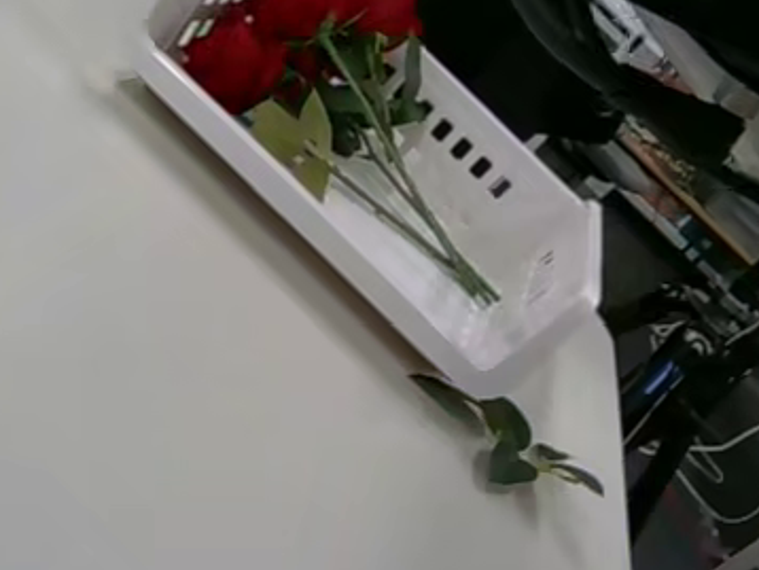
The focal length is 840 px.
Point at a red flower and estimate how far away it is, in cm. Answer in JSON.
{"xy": [234, 64], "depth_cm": 59.9}
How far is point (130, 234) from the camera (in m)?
0.457
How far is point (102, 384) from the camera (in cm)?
36.4
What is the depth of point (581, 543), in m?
0.554
